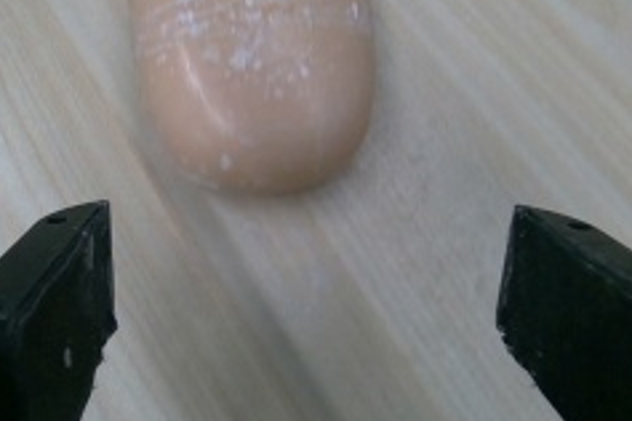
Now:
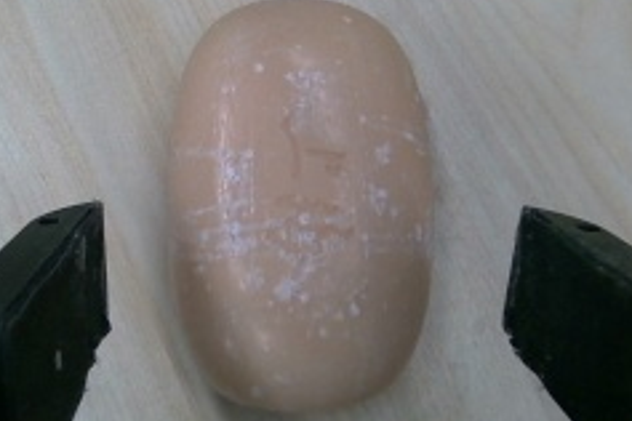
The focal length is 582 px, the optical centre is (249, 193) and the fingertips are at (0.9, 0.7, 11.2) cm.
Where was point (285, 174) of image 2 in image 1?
out of view
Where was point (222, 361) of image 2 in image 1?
[191, 143]
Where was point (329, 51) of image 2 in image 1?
out of view
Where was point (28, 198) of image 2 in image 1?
[6, 57]
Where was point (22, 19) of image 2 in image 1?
out of view
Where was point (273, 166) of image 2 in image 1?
out of view
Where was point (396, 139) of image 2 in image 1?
out of view
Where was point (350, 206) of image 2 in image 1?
out of view
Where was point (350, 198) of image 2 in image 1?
out of view
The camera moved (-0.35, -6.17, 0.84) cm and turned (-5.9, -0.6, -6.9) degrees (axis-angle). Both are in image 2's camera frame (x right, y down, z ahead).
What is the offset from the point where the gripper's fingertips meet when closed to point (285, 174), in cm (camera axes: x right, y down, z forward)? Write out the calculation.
Same point in image 1: out of view, so can't triangulate
Estimated depth ≈ 11.9 cm
Right of the camera = (x - centre x) · depth / focal length = (285 - 249) · 11.9 / 582 = 0.7 cm
Down from the camera = (y - centre y) · depth / focal length = (174 - 193) · 11.9 / 582 = -0.4 cm
Offset = (right, down, depth) - fingertips = (0.7, -0.4, 11.9) - (0.9, 0.7, 11.2) = (-0.2, -1.1, 0.7) cm
Would the fingertips close on that exact spot? maybe
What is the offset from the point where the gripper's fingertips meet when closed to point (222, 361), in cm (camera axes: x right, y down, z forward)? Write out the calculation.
Same point in image 1: (191, 143)
Lens distortion: small
Without the rotation = (191, 143) rotated by (5.9, 0.6, 6.9) degrees = (206, 76)
Disparity in y = 76 - 361 = -285 px
Pixels from centre = 76 - 193 = -117 px
Depth = (focal length · move down - pixels from centre · move ahead) / disparity = (582 · (-6.17) - (-117) · 0.84) / (-285) = (-3590.94 - (-98.28)) / (-285) = -3492.66 / (-285) = 12.3 cm
Right of the camera = (x - centre x) · depth / focal length = (222 - 249) · 12.3 / 582 = -0.6 cm
Down from the camera = (y - centre y) · depth / focal length = (361 - 193) · 12.3 / 582 = 3.6 cm
Offset = (right, down, depth) - fingertips = (-0.6, 3.6, 12.3) - (0.9, 0.7, 11.2) = (-1.5, 2.9, 1.1) cm
Would the fingertips close on that exact spot? no
